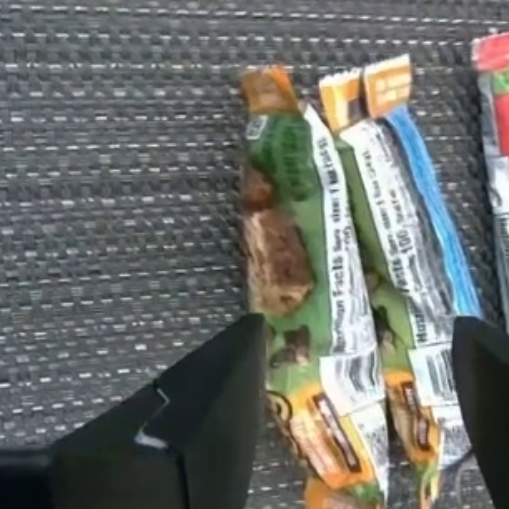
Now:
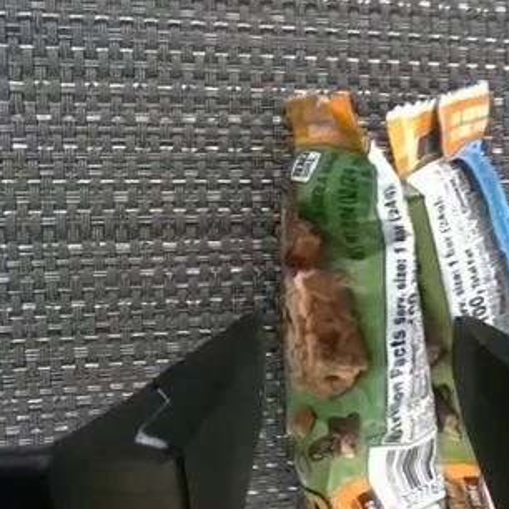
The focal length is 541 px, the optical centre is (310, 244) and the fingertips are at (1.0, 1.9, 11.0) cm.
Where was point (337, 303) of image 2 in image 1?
[287, 237]
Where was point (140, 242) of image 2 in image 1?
[123, 197]
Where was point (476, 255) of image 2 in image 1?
[399, 196]
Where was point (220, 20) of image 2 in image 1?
[181, 9]
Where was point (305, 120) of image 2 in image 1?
[256, 91]
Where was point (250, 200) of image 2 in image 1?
[214, 159]
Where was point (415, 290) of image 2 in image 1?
[349, 223]
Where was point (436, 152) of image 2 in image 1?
[364, 113]
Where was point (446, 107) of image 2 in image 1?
[371, 75]
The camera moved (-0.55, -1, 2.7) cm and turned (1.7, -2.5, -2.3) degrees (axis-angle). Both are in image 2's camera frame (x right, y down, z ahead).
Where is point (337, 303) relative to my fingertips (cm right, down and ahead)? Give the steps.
In image 1: (287, 237)
Lens distortion: small
Without the rotation = (287, 237) rotated by (-1.7, 2.5, 2.3) degrees = (311, 253)
Disparity in y = 253 - 303 = -50 px
Pixels from centre = 253 - 244 = 9 px
Depth = (focal length × move down - pixels from centre × move ahead) / disparity = (541 × (-1) - 9 × 2.7) / (-50) = (-541 - 24.3) / (-50) = -565.3 / (-50) = 11.3 cm
Right of the camera = (x - centre x) × depth / focal length = (337 - 310) × 11.3 / 541 = 0.6 cm
Down from the camera = (y - centre y) × depth / focal length = (303 - 244) × 11.3 / 541 = 1.2 cm
From the fingertips = (right, down, depth) - fingertips = (0.6, 1.2, 11.3) - (1.0, 1.9, 11.0) = (-0.4, -0.7, 0.3) cm
Between the fingers? maybe
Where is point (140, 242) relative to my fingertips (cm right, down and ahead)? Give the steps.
In image 1: (123, 197)
Lens distortion: small
Without the rotation = (123, 197) rotated by (-1.7, 2.5, 2.3) degrees = (151, 207)
Disparity in y = 207 - 242 = -35 px
Pixels from centre = 207 - 244 = -37 px
Depth = (focal length × move down - pixels from centre × move ahead) / disparity = (541 × (-1) - (-37) × 2.7) / (-35) = (-541 - (-99.9)) / (-35) = -441.1 / (-35) = 12.6 cm
Right of the camera = (x - centre x) × depth / focal length = (140 - 310) × 12.6 / 541 = -4.0 cm
Down from the camera = (y - centre y) × depth / focal length = (242 - 244) × 12.6 / 541 = 0.0 cm
From the fingertips = (right, down, depth) - fingertips = (-4.0, 0.0, 12.6) - (1.0, 1.9, 11.0) = (-5.0, -1.9, 1.6) cm
Between the fingers? no
